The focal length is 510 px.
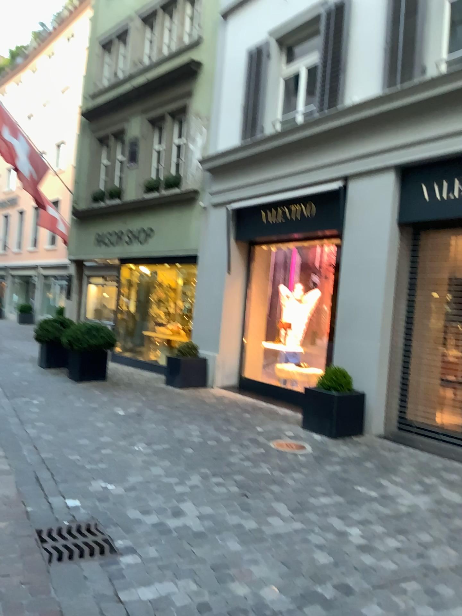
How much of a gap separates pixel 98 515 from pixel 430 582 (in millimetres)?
1936

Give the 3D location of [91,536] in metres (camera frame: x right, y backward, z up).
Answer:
(-0.78, -2.90, -1.33)

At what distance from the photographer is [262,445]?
4.92m

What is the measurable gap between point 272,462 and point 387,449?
127 cm

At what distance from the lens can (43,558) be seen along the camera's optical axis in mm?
2625

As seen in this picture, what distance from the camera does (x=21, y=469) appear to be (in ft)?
12.9

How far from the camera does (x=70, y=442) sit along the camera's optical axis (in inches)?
184

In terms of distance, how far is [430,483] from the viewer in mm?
4105

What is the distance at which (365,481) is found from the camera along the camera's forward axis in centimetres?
411

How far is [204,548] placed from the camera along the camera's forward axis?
9.29 ft

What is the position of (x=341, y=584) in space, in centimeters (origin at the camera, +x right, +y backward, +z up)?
(55, -254, -140)

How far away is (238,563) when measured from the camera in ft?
8.82

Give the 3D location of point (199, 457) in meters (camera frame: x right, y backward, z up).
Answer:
(-0.26, -4.45, -1.35)

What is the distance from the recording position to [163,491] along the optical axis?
3.65 m
